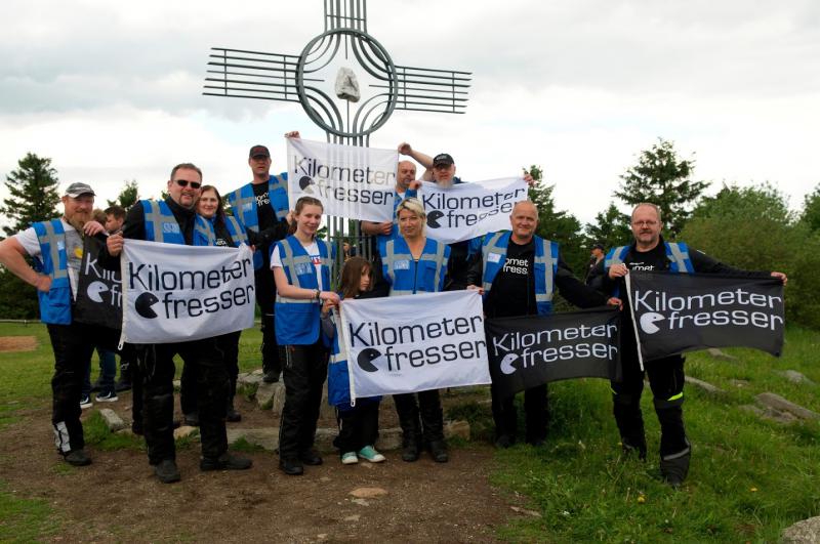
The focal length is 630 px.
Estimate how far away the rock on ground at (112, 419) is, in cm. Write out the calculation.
Edge pixels: (105, 408), (119, 431)
Actual span ~ 28.3 cm
Span in the image = sqrt((119 - 105)**2 + (431 - 408)**2) = 27 px
Depth = focal length * actual span / span in the image = 630 * 28.3 / 27 = 660.3 cm
